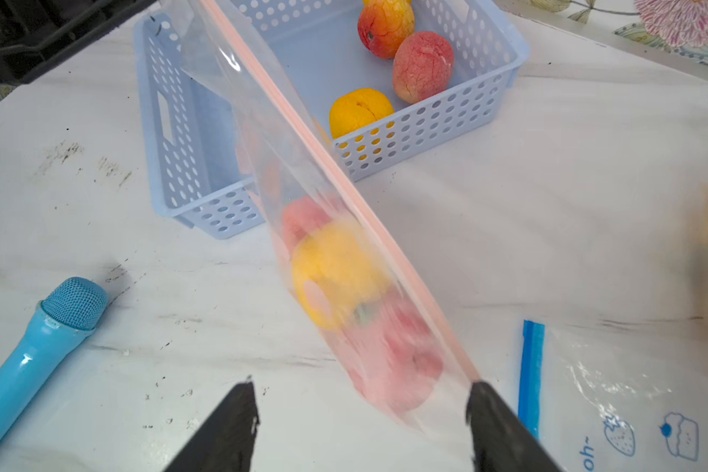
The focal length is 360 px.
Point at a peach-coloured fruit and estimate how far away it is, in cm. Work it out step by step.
Pixel: (422, 70)
Edge pixels: (394, 62), (452, 73)
Apparent size = sqrt((452 - 394)**2 + (73 - 62)**2) = 59 px
Physical size ~ 5.9 cm
Depth = focal length * physical size / apparent size = 360 * 5.9 / 59 = 36.0 cm
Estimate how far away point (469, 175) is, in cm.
35.6
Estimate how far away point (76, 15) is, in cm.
14.1
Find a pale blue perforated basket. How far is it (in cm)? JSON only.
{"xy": [300, 0], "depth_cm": 44.6}
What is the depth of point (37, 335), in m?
0.305
